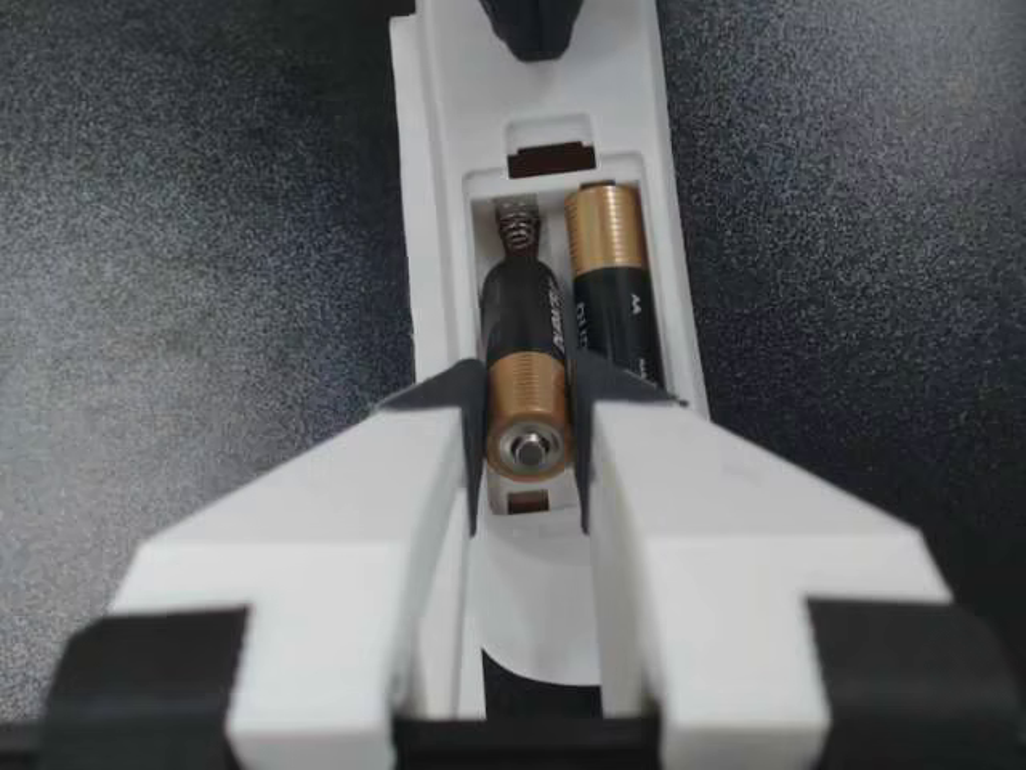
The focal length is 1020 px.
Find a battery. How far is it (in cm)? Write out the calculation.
Pixel: (614, 303)
Edge pixels: (574, 292), (649, 282)
Size in the image = √((649 − 574)² + (292 − 282)²) = 76 px
Actual size ≈ 1.3 cm
Distance = focal length × actual size / size in the image = 1020 × 1.3 / 76 = 17.4 cm
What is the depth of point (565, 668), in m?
0.172
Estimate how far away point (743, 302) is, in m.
0.196
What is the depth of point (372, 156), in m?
0.209
